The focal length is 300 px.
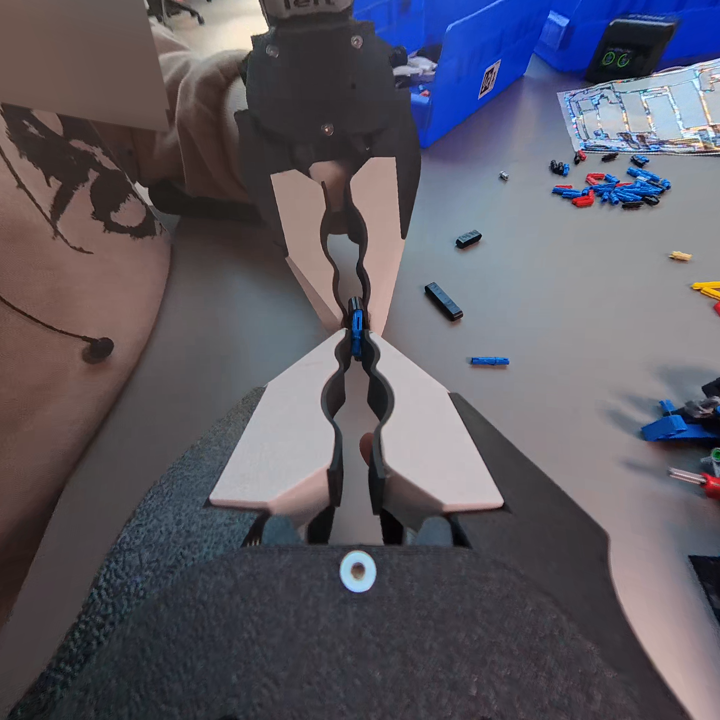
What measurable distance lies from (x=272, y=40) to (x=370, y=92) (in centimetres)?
5.1

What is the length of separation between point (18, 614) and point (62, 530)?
0.121ft

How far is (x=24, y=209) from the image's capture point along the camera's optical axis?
184 millimetres

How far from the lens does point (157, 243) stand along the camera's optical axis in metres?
0.272

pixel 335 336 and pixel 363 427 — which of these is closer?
pixel 335 336

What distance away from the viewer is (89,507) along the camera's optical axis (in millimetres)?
176

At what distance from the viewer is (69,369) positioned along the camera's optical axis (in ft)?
0.637

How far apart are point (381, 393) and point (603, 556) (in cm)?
14.8

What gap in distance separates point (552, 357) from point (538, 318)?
0.114ft

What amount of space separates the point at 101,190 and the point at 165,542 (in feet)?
0.944

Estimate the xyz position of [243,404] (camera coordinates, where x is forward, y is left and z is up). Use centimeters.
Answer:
(8.9, 3.4, -1.3)

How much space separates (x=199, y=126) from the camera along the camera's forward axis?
0.758 ft

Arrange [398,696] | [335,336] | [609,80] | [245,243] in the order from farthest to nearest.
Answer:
[609,80]
[245,243]
[335,336]
[398,696]

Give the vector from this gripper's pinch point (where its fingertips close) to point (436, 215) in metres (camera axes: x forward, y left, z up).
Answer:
(0.144, -0.075, 0.128)

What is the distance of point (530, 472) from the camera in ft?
0.230

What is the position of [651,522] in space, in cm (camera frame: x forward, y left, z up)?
(15.7, -15.2, -8.5)

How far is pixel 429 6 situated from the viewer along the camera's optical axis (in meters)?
0.467

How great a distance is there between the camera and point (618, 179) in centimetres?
30.8

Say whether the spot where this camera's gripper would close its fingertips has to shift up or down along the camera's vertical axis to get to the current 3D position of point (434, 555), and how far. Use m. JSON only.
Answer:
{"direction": "down", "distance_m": 0.048}

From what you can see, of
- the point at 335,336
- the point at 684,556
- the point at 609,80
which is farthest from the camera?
the point at 609,80

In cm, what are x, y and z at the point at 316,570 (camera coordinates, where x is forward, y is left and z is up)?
(4.9, 0.7, -3.5)

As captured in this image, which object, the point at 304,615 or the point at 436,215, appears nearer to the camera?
the point at 304,615

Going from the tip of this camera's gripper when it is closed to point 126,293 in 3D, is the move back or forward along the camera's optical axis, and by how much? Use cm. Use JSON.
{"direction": "forward", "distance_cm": 8.1}

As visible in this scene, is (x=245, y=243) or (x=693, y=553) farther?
(x=245, y=243)

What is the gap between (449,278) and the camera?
0.831 feet

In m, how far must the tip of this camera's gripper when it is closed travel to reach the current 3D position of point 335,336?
0.030

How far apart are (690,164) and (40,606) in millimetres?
624
